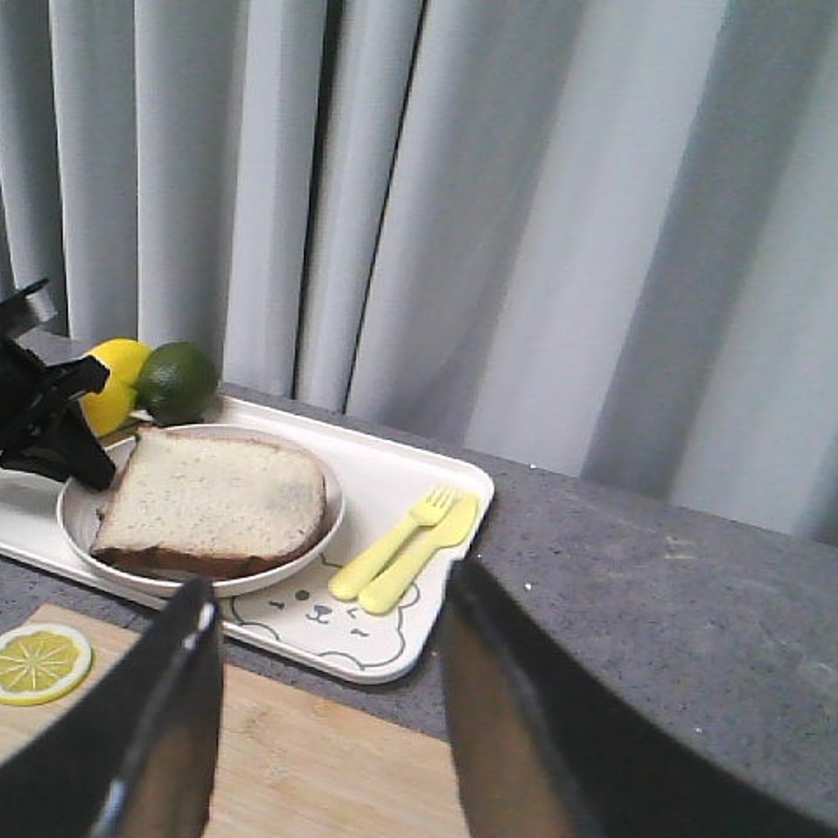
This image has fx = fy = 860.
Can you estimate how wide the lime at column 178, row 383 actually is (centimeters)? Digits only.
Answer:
6.8
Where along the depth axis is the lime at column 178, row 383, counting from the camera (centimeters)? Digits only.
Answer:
70.7
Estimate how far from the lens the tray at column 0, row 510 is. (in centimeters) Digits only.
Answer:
61.3
